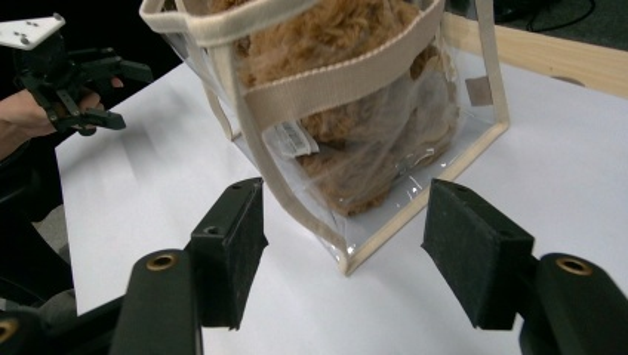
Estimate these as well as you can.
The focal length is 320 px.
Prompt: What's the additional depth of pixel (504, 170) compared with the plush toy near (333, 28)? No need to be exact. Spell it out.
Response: eleven centimetres

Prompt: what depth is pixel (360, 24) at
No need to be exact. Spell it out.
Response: sixteen centimetres

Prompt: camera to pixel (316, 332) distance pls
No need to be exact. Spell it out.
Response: twenty-four centimetres

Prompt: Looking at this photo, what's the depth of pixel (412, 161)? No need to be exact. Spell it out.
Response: twenty-eight centimetres

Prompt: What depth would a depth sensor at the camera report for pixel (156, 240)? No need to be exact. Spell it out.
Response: thirty-five centimetres

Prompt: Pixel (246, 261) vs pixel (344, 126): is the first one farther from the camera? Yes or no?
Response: no

